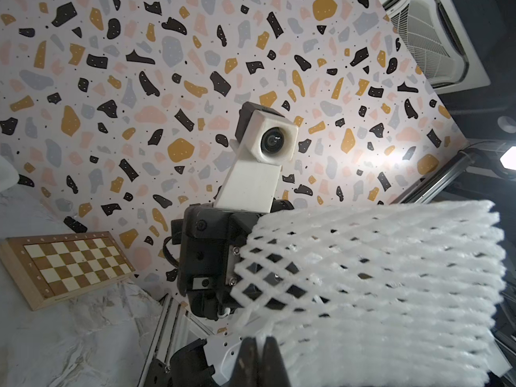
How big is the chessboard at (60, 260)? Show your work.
Actual span ~ 21.6 cm
Edge pixels: (12, 277), (114, 242)
Span in pixels = sqrt((114 - 12)**2 + (277 - 242)**2) = 108 px
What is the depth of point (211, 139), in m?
0.685
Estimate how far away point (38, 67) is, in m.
0.580
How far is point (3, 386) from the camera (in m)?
0.334
